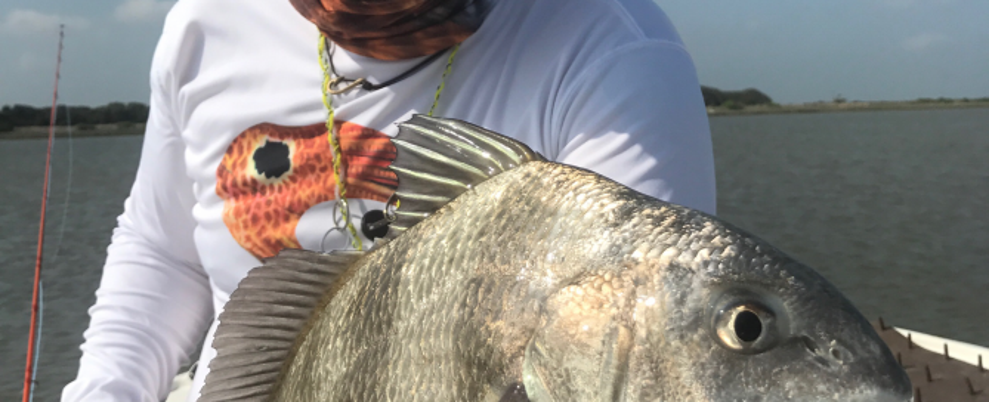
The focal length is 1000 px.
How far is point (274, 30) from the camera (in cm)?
88.5
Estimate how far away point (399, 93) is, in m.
0.835
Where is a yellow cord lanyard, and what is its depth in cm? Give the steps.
Position in the image: (336, 135)
Edge pixels: (351, 244), (456, 45)
Span in pixels = sqrt((456 - 351)**2 + (244 - 45)**2) = 225 px
Actual span ~ 19.0 cm
Distance = focal length * actual span / span in pixels = 1000 * 19.0 / 225 = 84.4 cm
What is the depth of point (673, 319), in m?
0.474
